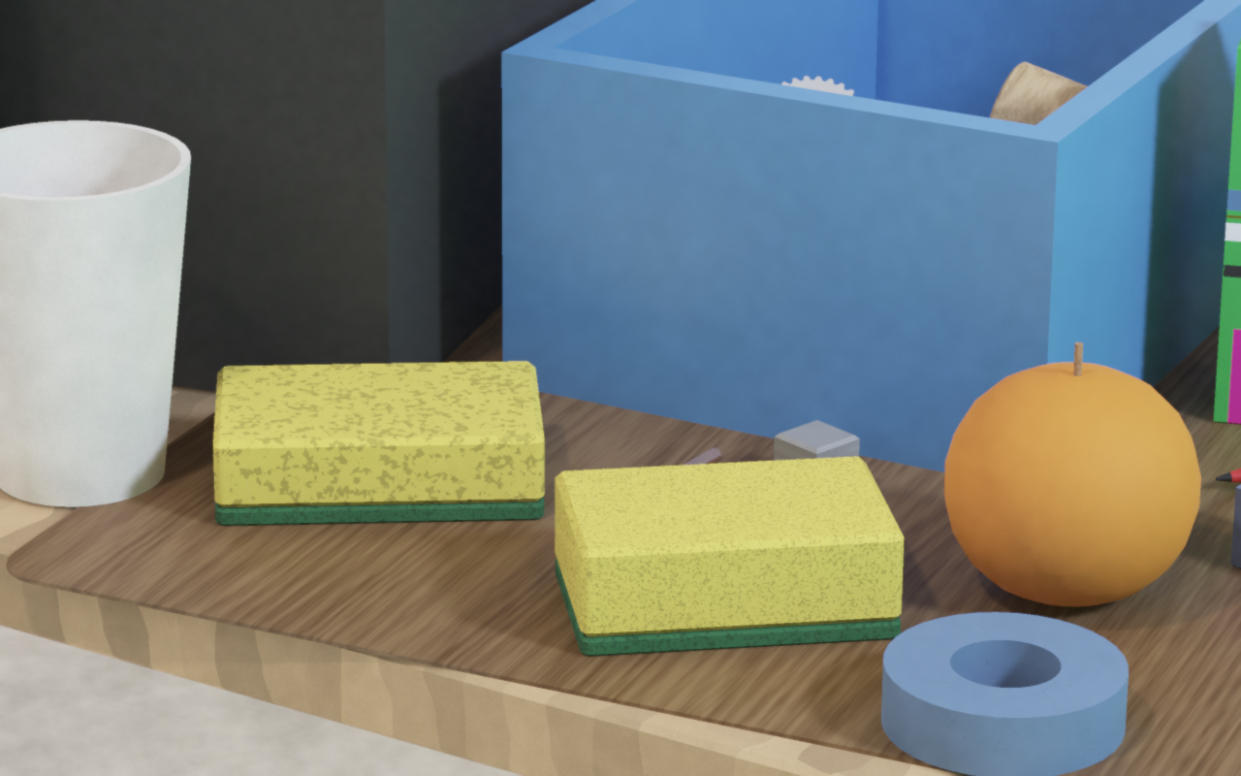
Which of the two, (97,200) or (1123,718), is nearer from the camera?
(1123,718)

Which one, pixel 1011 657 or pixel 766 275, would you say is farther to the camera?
pixel 766 275

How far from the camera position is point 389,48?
4.625 feet

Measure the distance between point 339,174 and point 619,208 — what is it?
94 mm

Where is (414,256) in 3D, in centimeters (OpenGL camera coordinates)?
(-7.0, 4.5, -145.8)

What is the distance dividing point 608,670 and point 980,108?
0.481 meters

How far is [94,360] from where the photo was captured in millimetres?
1356

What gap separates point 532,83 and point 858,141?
4.71 inches

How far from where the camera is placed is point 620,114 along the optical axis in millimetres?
1423

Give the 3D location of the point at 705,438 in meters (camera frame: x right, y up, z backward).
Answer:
(0.028, -0.017, -1.436)

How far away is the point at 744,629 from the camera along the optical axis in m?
1.283

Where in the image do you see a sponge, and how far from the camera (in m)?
[378,443], 1.358 m

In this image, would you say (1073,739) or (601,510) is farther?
(601,510)

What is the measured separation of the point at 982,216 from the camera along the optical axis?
1.373 metres

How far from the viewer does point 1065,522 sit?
4.178 ft

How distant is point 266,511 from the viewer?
136.4 cm

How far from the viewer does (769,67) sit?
1606 mm

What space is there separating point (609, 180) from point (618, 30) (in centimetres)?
7.4
